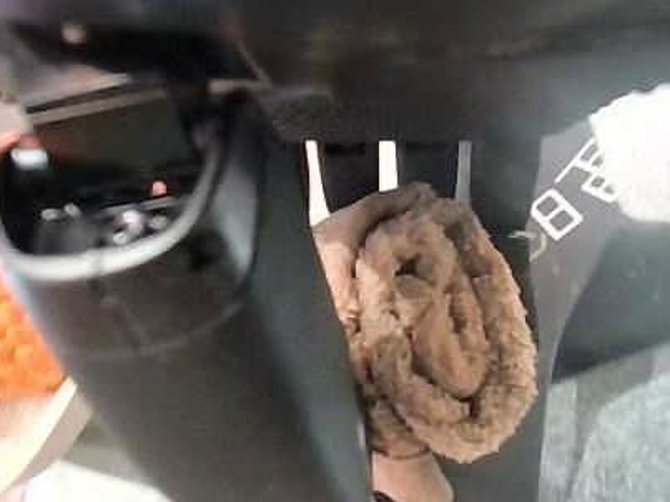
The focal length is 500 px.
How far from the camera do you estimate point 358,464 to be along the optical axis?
0.091 m

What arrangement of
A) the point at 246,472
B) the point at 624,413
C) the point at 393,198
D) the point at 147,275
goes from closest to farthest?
the point at 147,275
the point at 246,472
the point at 393,198
the point at 624,413

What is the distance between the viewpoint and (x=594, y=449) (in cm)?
42.0

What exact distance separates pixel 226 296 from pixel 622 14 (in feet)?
0.173

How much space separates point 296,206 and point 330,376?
29mm

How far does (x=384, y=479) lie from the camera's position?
0.100 meters

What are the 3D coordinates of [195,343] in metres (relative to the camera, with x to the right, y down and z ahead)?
(-0.017, 0.011, 0.063)

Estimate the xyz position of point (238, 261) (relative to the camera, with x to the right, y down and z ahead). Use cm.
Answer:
(-1.2, 0.1, 6.1)

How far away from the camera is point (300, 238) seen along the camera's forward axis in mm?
75

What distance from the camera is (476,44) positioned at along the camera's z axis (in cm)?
5.5

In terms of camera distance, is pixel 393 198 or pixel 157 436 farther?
pixel 393 198

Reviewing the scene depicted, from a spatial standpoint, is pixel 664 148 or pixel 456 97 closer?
pixel 456 97

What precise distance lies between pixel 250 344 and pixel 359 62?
0.124 ft

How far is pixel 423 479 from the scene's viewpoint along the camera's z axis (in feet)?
0.324

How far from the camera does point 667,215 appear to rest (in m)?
0.473

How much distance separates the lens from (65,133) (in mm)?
60
